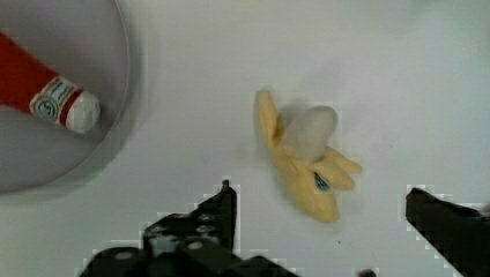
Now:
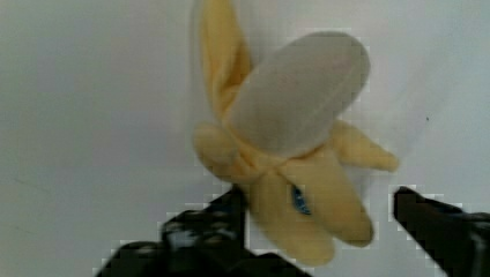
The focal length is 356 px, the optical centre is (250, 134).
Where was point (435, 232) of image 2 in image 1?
on the gripper
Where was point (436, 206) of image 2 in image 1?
on the gripper
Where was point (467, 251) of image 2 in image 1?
on the gripper
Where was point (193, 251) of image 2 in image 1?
on the gripper
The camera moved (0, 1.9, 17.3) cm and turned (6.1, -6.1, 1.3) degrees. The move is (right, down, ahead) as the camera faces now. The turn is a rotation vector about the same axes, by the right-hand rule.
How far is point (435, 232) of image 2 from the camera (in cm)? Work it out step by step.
Same point in image 1: it moves with the camera, so can't triangulate
Depth ≈ 13.7 cm
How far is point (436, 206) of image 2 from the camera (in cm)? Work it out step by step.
Same point in image 1: it moves with the camera, so can't triangulate
Depth ≈ 14.1 cm
